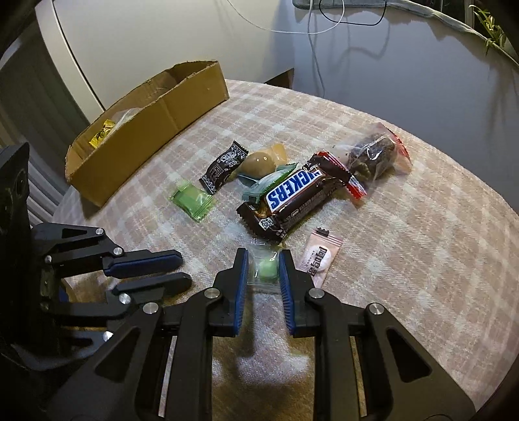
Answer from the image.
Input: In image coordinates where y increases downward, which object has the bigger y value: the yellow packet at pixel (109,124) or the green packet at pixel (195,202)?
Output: The green packet.
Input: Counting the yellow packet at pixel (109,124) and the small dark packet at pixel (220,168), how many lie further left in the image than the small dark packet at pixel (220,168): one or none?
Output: One.
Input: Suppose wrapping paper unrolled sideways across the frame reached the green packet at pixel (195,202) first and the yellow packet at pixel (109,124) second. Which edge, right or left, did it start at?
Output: Right.
